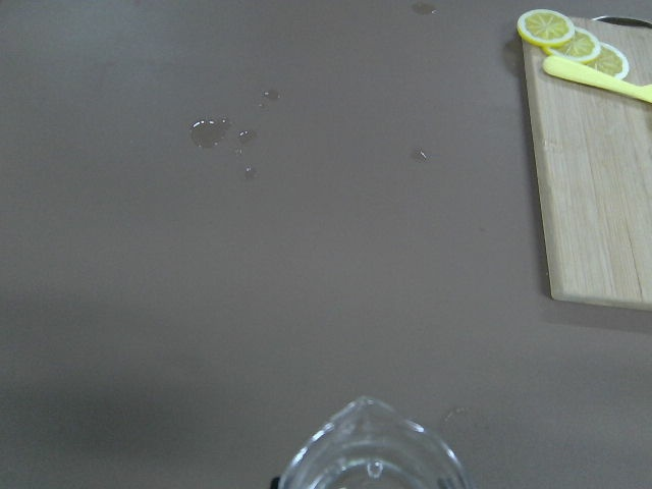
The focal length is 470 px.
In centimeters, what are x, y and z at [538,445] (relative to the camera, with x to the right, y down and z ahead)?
(14.8, 14.2, 33.0)

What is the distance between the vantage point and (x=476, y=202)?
1.374 ft

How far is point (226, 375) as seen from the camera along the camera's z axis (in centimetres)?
34.1

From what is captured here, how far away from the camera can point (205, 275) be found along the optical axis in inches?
14.77

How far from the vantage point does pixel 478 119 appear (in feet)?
1.52

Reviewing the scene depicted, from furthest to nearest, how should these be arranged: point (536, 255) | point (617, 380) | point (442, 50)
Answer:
point (442, 50), point (536, 255), point (617, 380)

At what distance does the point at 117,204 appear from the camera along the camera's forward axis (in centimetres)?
40.0

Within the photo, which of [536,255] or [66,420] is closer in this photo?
[66,420]

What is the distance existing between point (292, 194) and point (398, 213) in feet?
0.31

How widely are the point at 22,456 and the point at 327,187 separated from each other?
0.979 ft

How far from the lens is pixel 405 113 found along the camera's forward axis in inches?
18.15

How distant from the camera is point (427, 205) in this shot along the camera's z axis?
1.362 feet

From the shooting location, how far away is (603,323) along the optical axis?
1.226 feet

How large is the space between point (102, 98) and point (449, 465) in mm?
437

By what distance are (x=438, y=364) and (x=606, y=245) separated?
175 millimetres

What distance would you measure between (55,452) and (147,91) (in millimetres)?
322

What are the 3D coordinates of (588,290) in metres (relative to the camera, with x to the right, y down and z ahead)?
(0.204, 0.037, 0.368)

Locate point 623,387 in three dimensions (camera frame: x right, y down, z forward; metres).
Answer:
(0.222, 0.108, 0.352)

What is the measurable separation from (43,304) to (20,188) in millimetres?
113

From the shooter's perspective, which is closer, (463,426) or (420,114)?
(463,426)

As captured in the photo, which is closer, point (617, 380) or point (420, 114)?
point (617, 380)

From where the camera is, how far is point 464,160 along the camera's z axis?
43.9cm

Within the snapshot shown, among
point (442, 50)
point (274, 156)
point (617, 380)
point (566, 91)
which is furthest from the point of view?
point (442, 50)
